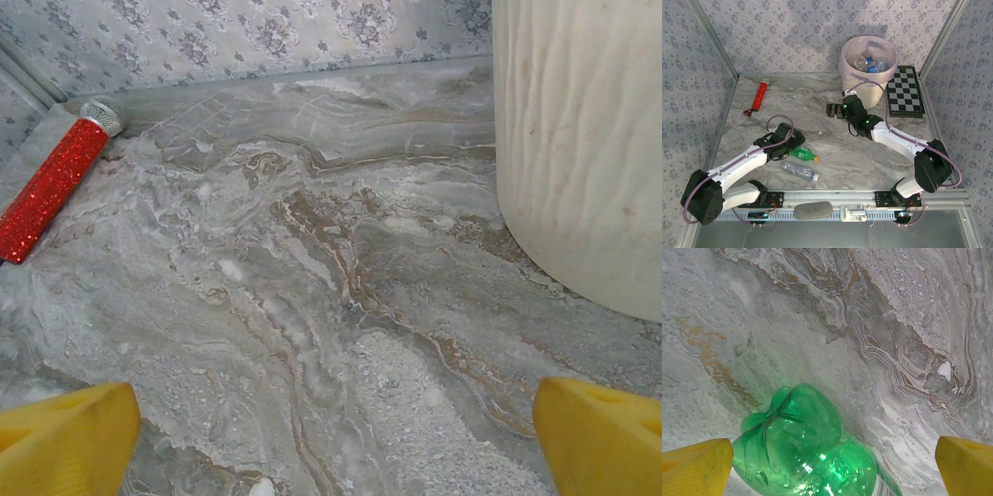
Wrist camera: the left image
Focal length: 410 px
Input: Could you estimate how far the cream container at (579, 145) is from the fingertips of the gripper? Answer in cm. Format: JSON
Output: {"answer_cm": 15.2}
